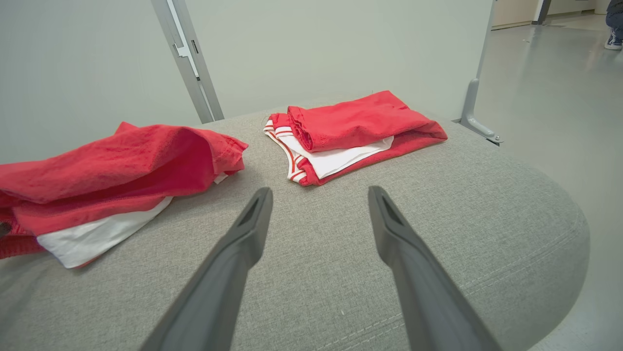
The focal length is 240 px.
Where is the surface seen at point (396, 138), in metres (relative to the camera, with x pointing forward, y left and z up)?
(0.326, -0.116, 0.050)

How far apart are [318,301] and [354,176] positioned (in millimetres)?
147

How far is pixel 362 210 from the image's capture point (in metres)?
0.25

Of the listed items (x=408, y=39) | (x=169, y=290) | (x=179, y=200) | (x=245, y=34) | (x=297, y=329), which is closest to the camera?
(x=297, y=329)

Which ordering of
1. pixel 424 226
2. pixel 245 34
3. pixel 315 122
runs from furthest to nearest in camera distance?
pixel 245 34 > pixel 315 122 > pixel 424 226

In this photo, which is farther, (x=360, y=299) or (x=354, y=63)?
(x=354, y=63)

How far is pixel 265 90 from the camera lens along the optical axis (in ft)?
2.60

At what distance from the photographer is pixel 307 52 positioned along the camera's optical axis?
2.502 feet

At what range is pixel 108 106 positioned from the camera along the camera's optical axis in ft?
2.25

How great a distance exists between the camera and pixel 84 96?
2.149 ft

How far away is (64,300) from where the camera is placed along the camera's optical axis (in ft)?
0.66

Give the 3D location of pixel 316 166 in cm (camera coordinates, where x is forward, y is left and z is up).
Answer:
(28.1, -0.7, 1.0)

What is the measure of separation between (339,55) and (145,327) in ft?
2.72

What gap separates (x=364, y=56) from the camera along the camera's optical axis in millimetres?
812

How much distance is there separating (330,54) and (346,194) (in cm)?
66.1

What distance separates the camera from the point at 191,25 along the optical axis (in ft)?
2.13

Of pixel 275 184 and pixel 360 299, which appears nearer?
pixel 360 299

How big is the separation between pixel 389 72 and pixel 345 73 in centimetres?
16.6

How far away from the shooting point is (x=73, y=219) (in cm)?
21.1

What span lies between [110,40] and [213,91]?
0.936 feet

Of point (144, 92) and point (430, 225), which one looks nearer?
point (430, 225)

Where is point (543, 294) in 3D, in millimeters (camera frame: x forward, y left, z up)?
(213, -217, -111)

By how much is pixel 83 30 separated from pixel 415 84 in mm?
1040
